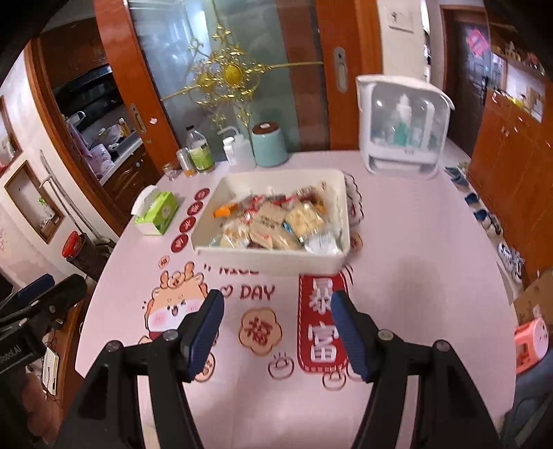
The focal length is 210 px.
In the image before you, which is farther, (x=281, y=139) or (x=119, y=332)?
(x=281, y=139)

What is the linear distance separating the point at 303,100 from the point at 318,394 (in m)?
0.795

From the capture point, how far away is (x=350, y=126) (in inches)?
24.85

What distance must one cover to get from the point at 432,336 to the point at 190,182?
85.3cm

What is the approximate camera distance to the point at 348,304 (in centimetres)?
9.5

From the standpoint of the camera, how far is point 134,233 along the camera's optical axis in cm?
60.0

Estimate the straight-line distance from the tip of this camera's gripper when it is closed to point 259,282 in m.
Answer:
0.298

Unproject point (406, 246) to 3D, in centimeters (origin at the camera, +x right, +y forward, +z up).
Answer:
(28.8, 40.9, -1.9)

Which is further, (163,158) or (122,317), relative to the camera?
(163,158)

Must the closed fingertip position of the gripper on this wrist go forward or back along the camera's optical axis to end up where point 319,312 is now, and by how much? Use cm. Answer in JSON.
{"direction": "forward", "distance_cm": 23.0}

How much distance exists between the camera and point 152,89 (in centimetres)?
53.0

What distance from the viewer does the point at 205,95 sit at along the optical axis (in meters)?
0.597

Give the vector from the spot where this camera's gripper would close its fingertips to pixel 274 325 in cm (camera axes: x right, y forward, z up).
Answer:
(-0.6, 22.8, -12.2)

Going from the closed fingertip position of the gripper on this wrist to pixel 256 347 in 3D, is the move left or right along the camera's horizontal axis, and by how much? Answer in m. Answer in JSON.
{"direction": "left", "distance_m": 0.038}

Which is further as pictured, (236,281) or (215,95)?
(215,95)

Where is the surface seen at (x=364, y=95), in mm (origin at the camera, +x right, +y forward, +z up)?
(226, 425, 370)

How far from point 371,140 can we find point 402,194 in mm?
173

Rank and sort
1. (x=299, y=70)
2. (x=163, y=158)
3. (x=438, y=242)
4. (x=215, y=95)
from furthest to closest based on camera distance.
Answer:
(x=163, y=158), (x=215, y=95), (x=299, y=70), (x=438, y=242)

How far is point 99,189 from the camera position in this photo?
985mm

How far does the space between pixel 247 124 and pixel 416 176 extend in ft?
1.989

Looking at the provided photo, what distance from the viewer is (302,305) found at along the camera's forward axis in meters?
0.374

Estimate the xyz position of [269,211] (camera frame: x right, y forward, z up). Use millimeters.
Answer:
(-18, 463, 58)

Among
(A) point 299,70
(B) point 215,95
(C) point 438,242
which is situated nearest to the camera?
(C) point 438,242

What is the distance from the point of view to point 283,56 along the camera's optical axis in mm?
482

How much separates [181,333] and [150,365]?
0.024 metres

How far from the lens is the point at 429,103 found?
0.355 meters

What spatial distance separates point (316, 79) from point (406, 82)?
0.294 metres
